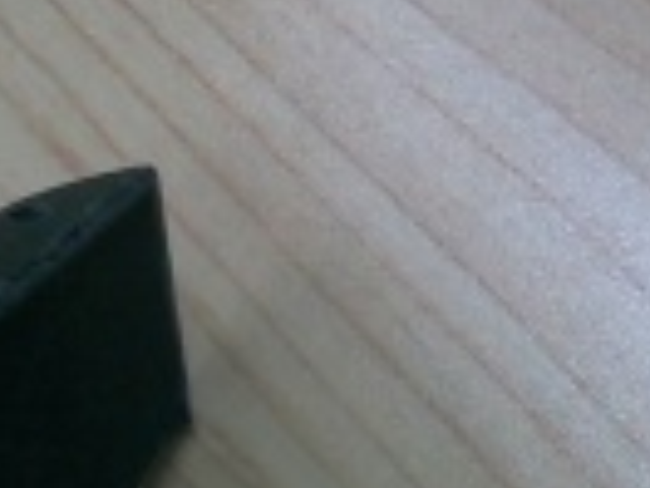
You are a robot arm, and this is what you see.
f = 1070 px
(1) Estimate how far from the lens the surface at (391, 170) is. Answer in centimetres. Roughly is fine.
Solution: 11 cm
(2) What's the camera depth reading for the surface at (253, 160) in centimetres? Roughly is fine.
Solution: 11 cm
(3) is the camera less than 4.9 cm away from the surface at (342, 396)
Solution: No
(4) How far off is the surface at (514, 2) from whoever took this picture in centimetres? Roughly is fine.
Solution: 11 cm
(5) Is it more than 20 cm from the camera to the surface at (489, 46)?
Solution: No
